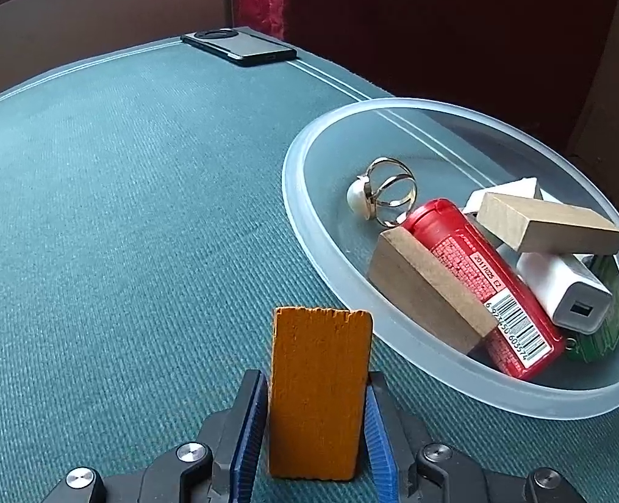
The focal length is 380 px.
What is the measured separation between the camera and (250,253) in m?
0.177

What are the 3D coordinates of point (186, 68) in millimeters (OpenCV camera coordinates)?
(-128, -194, 347)

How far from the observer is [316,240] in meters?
0.138

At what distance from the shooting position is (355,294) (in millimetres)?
123

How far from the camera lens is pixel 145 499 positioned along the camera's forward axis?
0.057 metres

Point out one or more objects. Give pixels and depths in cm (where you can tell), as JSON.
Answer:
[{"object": "orange wooden block", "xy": [316, 390], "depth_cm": 10.9}, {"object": "pearl", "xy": [384, 188]}, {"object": "barcode", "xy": [519, 326], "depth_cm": 13.1}, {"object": "clear round bowl", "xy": [303, 212]}, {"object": "green tablecloth", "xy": [67, 248], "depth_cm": 16.6}, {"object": "white charger", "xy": [565, 290], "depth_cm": 11.8}]

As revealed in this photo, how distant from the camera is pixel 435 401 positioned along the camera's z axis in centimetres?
13.5

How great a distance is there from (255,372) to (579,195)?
251 mm

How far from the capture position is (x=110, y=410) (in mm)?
117

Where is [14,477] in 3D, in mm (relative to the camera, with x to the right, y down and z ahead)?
(-113, 81, 89)

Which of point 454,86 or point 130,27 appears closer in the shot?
point 130,27

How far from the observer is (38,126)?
25.6 cm

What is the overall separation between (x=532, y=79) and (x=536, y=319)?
1.114 meters

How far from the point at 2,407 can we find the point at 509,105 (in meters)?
1.166

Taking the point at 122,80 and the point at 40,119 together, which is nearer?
the point at 40,119

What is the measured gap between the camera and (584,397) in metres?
0.100

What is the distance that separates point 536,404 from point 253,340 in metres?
0.108

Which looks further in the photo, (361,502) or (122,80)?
(122,80)
